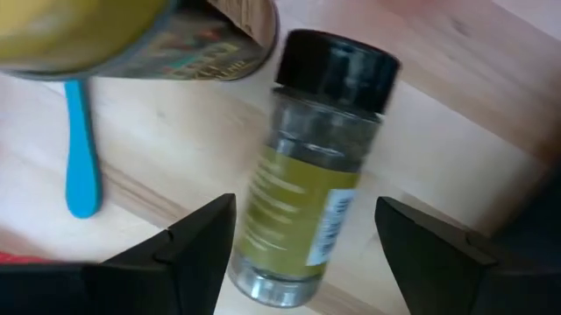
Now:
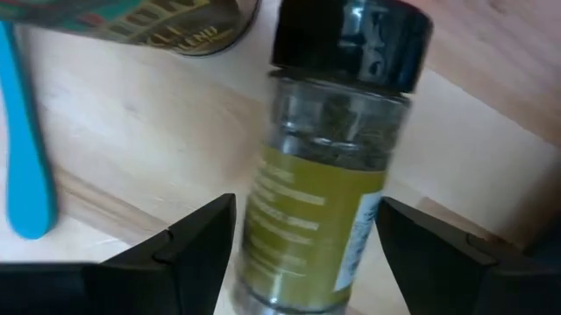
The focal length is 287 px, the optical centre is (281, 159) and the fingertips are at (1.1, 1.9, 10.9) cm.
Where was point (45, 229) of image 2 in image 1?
[92, 211]
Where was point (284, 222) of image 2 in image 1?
[273, 205]
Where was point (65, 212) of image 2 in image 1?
[108, 197]
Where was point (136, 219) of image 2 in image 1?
[163, 205]
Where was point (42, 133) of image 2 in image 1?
[94, 134]
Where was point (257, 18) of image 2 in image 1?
[274, 51]
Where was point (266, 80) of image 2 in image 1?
[272, 96]
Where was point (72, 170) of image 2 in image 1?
[114, 164]
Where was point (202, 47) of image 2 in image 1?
[233, 75]
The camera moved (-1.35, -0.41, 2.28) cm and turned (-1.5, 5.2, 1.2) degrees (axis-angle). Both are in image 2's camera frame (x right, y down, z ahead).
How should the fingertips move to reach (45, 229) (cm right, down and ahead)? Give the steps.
Match in image 1: (92, 211)
Lens distortion: small
Without the rotation = (92, 211) rotated by (1.5, -5.2, -1.2) degrees = (54, 211)
Shift in y = 211 - 229 = -18 px
Pixels from centre = 211 - 159 = 52 px
Depth = (focal length · move down - pixels from centre · move ahead) / shift = (287 · (-0.41) - 52 · 2.28) / (-18) = (-117.67 - 118.56) / (-18) = -236.23 / (-18) = 13.1 cm
Right of the camera ≈ -10.9 cm
Down from the camera ≈ 3.3 cm
From the fingertips = (right, down, depth) - fingertips = (-10.9, 3.3, 13.1) - (1.1, 1.9, 10.9) = (-12.0, 1.4, 2.2) cm
Between the fingers? no
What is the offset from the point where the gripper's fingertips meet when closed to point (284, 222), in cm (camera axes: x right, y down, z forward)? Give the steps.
Match in image 1: (273, 205)
Lens distortion: small
Without the rotation = (273, 205) rotated by (1.5, -5.2, -1.2) degrees = (248, 198)
Shift in x = 248 - 284 = -36 px
Pixels from centre = 248 - 281 = -33 px
Depth = (focal length · move right - pixels from centre · move ahead) / shift = (287 · (-1.35) - (-33) · 2.28) / (-36) = (-387.45 - (-75.24)) / (-36) = -312.21 / (-36) = 8.7 cm
Right of the camera = (x - centre x) · depth / focal length = (284 - 281) · 8.7 / 287 = 0.1 cm
Down from the camera = (y - centre y) · depth / focal length = (222 - 159) · 8.7 / 287 = 1.9 cm
From the fingertips = (right, down, depth) - fingertips = (0.1, 1.9, 8.7) - (1.1, 1.9, 10.9) = (-1.0, 0.0, -2.2) cm
Between the fingers? yes
